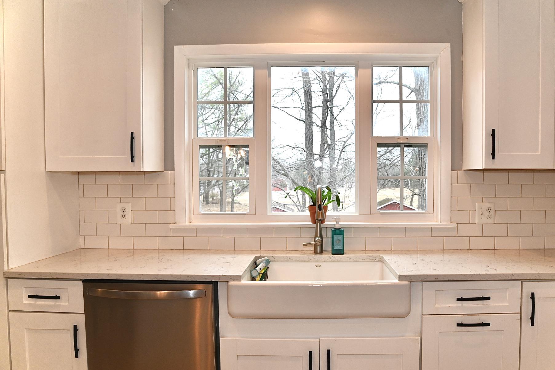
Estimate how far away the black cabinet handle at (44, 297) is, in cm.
181.6
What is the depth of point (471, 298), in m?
1.788
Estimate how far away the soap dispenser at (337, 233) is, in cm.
233.6
